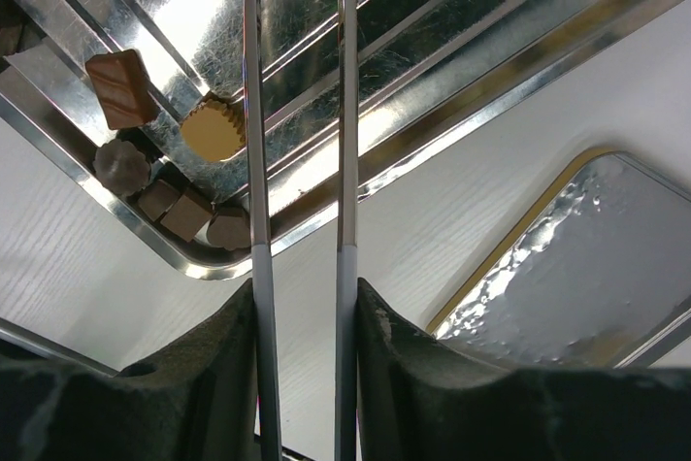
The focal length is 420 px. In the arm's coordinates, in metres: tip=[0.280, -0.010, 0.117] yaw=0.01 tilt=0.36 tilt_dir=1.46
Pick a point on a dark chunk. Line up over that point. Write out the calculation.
Dark chunk: at (186, 217)
Where the gripper would land: (299, 174)
Error right in the picture: about -0.064 m
Error up in the picture: about -0.017 m
Picture right, in the arm's axes = (cos(yaw), sin(yaw)) = (cos(0.01), sin(0.01)) = (1.000, 0.010)
Picture up, in the arm's axes = (-sin(yaw), cos(yaw)) = (-0.010, 1.000)
Move = error right * picture right + error up * picture up = -0.064 * (1.000, 0.010) + (-0.017) * (-0.010, 1.000) = (-0.064, -0.018) m
Goal = tip + move = (0.280, -0.010) + (-0.064, -0.018) = (0.216, -0.028) m
Distance to move = sqrt((-0.064)^2 + (-0.018)^2) = 0.066 m
Lined up already (within 0.02 m)? 0.066 >= 0.02, so no
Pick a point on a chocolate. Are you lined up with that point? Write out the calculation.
Chocolate: at (115, 70)
Where the gripper would land: (299, 174)
Error right in the picture: about -0.083 m
Error up in the picture: about 0.061 m
Picture right, in the arm's axes = (cos(yaw), sin(yaw)) = (cos(0.01), sin(0.01)) = (1.000, 0.010)
Picture up, in the arm's axes = (-sin(yaw), cos(yaw)) = (-0.010, 1.000)
Move = error right * picture right + error up * picture up = -0.083 * (1.000, 0.010) + 0.061 * (-0.010, 1.000) = (-0.084, 0.060) m
Goal = tip + move = (0.280, -0.010) + (-0.084, 0.060) = (0.196, 0.050) m
Distance to move = sqrt((-0.084)^2 + 0.060^2) = 0.103 m
Lined up (within 0.02 m)? 0.103 >= 0.02, so no
